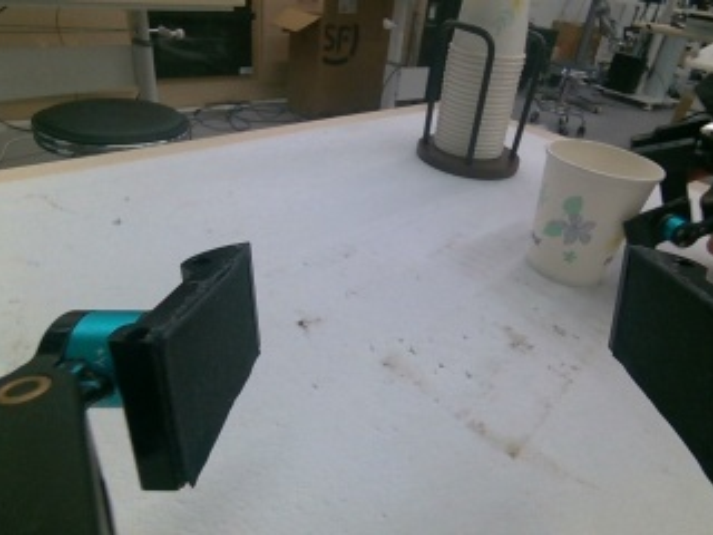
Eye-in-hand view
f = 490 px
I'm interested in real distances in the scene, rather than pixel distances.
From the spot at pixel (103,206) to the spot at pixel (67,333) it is 29.4 cm.
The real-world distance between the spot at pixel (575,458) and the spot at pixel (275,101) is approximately 304.4 cm.
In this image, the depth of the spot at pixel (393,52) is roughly 241.3 cm.
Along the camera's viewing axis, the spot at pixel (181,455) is 7.3 cm out.
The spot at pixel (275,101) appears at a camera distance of 298.0 cm.
